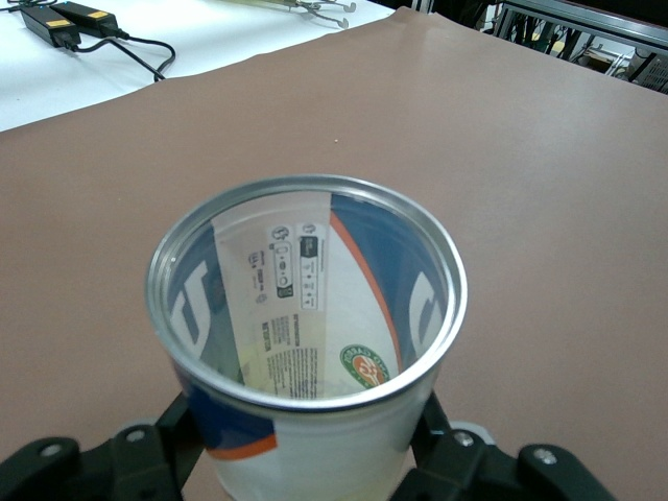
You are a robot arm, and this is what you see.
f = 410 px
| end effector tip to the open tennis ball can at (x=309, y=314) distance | 0.040 m. |
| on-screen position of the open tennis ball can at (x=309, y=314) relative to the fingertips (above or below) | Above. |
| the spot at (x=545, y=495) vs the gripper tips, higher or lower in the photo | Lower. |
